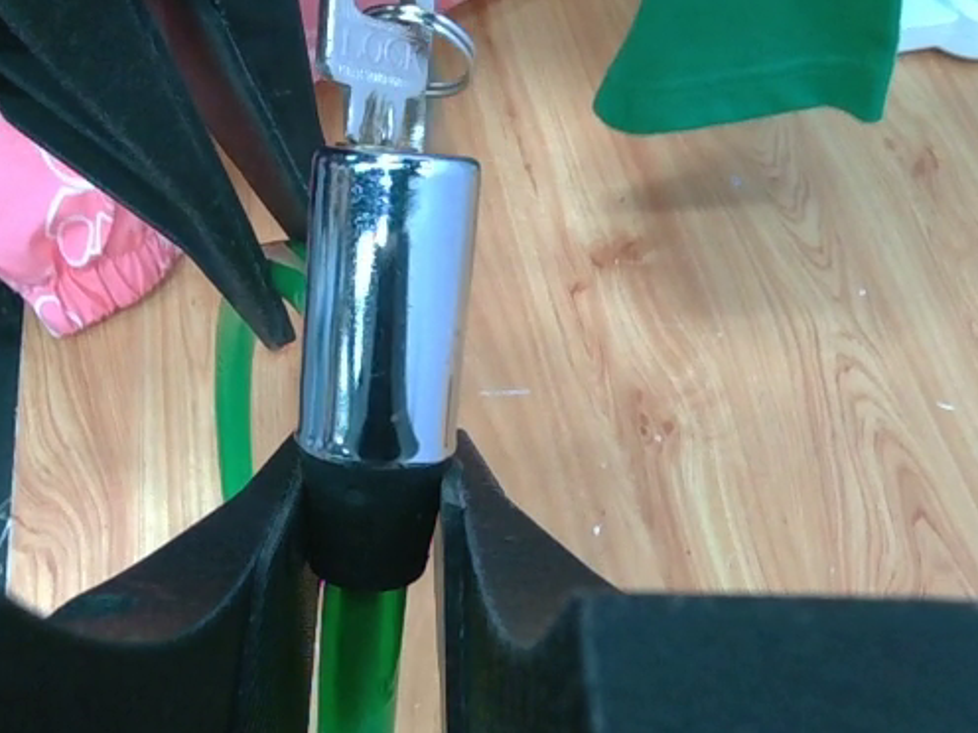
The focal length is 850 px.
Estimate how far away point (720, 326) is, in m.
0.397
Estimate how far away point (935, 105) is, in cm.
47.0
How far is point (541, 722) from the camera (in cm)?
3.1
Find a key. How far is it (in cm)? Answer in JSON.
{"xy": [371, 48], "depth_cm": 10.9}
